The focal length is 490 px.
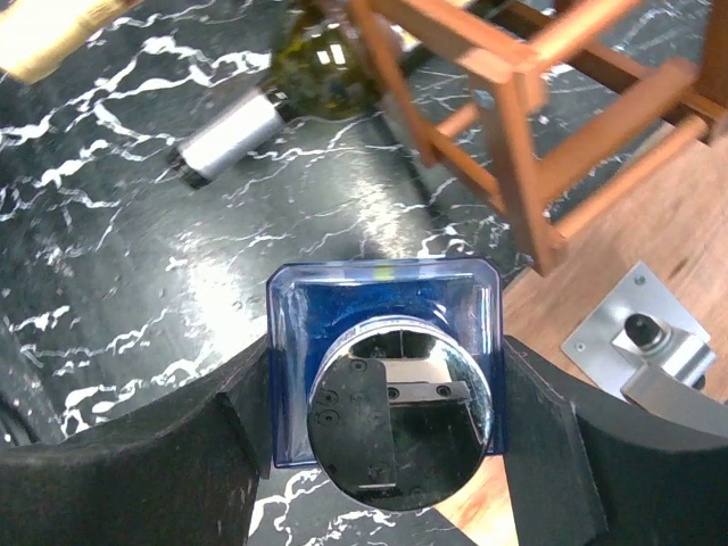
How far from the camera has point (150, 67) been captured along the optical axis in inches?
14.66

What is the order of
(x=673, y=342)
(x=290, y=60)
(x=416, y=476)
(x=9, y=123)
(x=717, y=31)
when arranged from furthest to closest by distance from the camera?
(x=9, y=123) > (x=673, y=342) > (x=290, y=60) > (x=717, y=31) > (x=416, y=476)

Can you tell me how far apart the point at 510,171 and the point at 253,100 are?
0.170 metres

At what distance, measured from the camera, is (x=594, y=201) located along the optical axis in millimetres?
240

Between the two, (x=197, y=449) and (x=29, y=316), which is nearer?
(x=197, y=449)

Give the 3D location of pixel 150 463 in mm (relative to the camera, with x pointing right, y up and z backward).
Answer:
(-28, -25, -66)

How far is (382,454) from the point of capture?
11.1 centimetres

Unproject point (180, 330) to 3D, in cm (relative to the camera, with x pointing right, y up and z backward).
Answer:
(-14.2, -4.5, -39.4)

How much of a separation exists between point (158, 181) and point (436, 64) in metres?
0.230

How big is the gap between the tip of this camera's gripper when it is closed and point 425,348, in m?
0.036

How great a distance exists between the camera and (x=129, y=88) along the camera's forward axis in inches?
14.68

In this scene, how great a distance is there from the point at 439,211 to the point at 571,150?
0.160 metres

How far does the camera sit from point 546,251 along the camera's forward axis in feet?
0.758

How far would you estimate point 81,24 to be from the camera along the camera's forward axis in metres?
0.238

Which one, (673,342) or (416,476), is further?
(673,342)

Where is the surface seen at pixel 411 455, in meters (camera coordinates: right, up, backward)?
(0.011, -0.042, -0.111)

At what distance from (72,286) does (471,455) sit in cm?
36.9

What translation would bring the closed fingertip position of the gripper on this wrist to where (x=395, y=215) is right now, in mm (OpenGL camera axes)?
(18, 66, -245)

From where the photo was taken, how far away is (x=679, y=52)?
39.0 cm

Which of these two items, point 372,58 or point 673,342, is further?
point 673,342

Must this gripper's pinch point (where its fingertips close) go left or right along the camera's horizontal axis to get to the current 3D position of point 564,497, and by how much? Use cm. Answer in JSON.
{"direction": "right", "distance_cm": 2.6}

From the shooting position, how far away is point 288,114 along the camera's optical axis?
29.7cm

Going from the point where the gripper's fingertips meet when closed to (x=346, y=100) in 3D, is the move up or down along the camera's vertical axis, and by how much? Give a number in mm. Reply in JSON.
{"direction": "up", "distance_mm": 121}

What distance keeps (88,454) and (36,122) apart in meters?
0.398

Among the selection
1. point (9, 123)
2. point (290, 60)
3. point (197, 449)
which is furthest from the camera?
point (9, 123)

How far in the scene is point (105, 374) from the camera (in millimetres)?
394

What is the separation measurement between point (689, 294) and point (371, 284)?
390 mm
